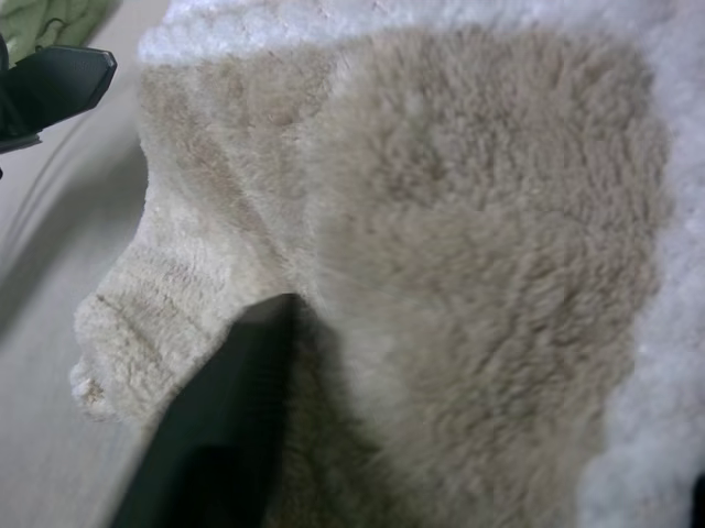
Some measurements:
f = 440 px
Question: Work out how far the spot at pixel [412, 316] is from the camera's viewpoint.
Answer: about 6.6 cm

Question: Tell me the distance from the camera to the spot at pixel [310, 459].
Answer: about 7.6 cm

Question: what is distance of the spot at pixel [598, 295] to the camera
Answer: about 5.7 cm

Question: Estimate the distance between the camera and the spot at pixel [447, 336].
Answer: about 6.3 cm

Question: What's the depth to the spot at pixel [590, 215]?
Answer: about 5.9 cm

